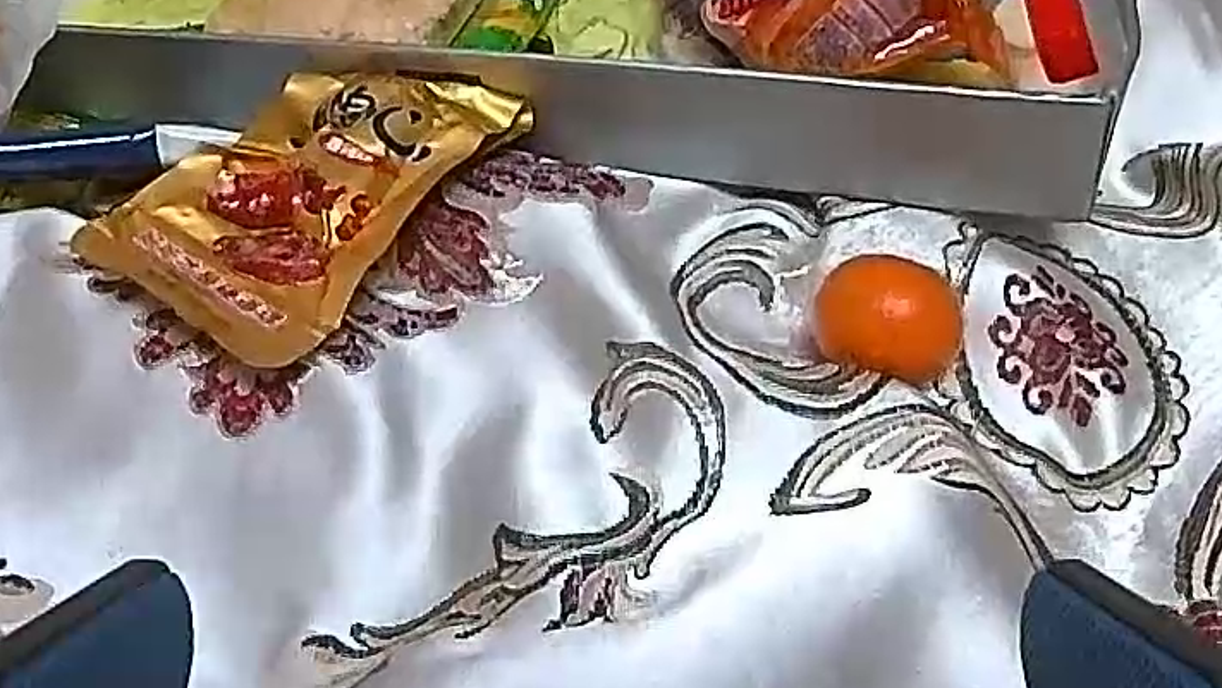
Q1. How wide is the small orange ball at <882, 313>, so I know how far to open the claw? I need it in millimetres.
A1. 33 mm

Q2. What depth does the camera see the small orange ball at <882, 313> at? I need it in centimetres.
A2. 27.3 cm

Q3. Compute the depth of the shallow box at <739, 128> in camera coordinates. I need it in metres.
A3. 0.307 m

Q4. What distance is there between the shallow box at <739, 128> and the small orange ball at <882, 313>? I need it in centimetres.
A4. 6.1 cm

